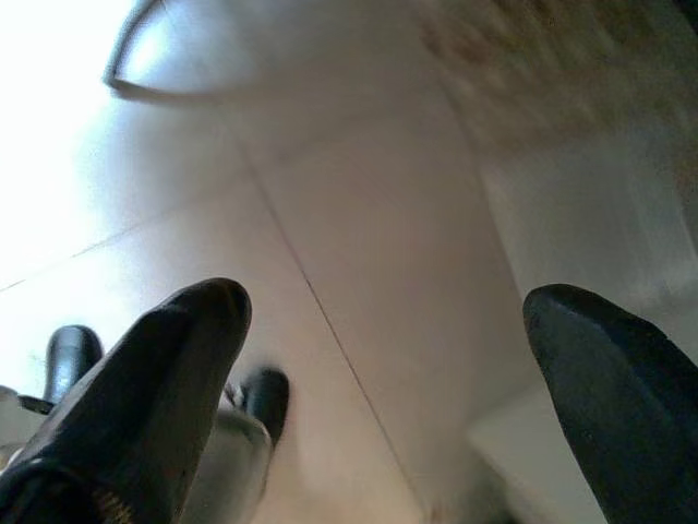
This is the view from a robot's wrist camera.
[INFO] nearest to cam (pixel <594, 321>|pixel <339, 380>): pixel <594, 321>
[INFO] pixel <620, 174> vs pixel <636, 427> nearer: pixel <636, 427>
[INFO] pixel <63, 166> depth (from camera) (millimeters): 644
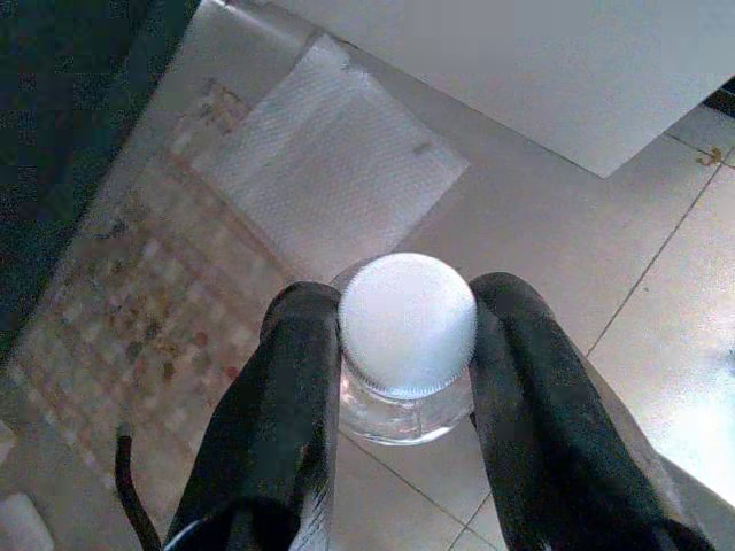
[INFO] nearest to cam (pixel <587, 176>|the white panel at <574, 70>): white panel at <574, 70>
[INFO] pixel <280, 189> vs the white cap at <408, 326> nearer: white cap at <408, 326>
[INFO] pixel <704, 281> depth (from camera) (millimeters): 581
